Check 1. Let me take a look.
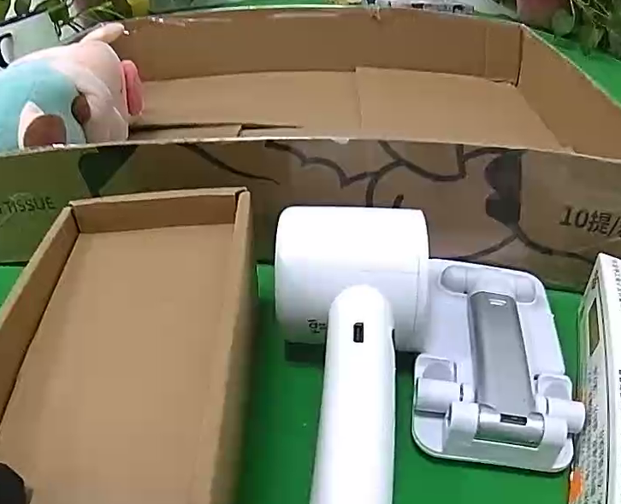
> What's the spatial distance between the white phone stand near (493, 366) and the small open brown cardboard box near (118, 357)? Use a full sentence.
The white phone stand near (493, 366) and the small open brown cardboard box near (118, 357) are 0.129 m apart.
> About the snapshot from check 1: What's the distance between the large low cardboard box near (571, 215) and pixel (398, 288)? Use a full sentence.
The large low cardboard box near (571, 215) and pixel (398, 288) sit about 0.106 m from each other.
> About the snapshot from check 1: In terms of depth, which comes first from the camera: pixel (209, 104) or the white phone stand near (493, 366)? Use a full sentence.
Between pixel (209, 104) and the white phone stand near (493, 366), the one closer to the camera is the white phone stand near (493, 366).
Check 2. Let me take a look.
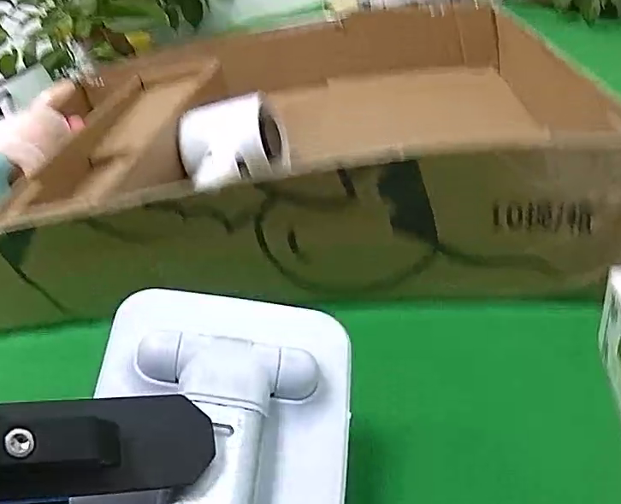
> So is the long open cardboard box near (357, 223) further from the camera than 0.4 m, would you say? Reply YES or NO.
NO.
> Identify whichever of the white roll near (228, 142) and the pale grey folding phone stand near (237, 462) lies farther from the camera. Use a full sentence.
Comparing the pale grey folding phone stand near (237, 462) and the white roll near (228, 142), the more distant object is the white roll.
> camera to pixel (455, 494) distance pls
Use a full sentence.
The picture puts pixel (455, 494) at a depth of 0.148 m.
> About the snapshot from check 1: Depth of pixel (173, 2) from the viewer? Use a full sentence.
From where the picture was taken, pixel (173, 2) is about 1.032 m away.
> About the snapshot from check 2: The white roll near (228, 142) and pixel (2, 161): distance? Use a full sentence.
The vector from the white roll near (228, 142) to pixel (2, 161) has a length of 0.135 m.
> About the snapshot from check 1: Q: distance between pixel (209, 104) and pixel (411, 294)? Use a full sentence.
The distance of pixel (209, 104) from pixel (411, 294) is about 0.321 m.
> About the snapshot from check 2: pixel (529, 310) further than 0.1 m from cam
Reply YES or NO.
YES.
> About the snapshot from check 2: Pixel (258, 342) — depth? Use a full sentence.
The camera depth at pixel (258, 342) is 0.124 m.
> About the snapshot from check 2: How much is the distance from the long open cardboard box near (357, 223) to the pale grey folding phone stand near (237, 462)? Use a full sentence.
As the crow flies, the long open cardboard box near (357, 223) to the pale grey folding phone stand near (237, 462) is 0.120 m.
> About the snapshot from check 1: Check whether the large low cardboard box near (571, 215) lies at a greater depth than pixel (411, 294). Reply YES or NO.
YES.
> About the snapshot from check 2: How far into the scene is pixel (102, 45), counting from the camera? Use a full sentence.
Pixel (102, 45) has a depth from the camera of 0.893 m.
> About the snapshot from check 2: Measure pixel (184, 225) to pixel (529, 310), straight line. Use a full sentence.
The distance from pixel (184, 225) to pixel (529, 310) is 0.147 m.
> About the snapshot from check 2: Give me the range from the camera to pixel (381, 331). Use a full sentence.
The z-distance from the camera to pixel (381, 331) is 0.212 m.
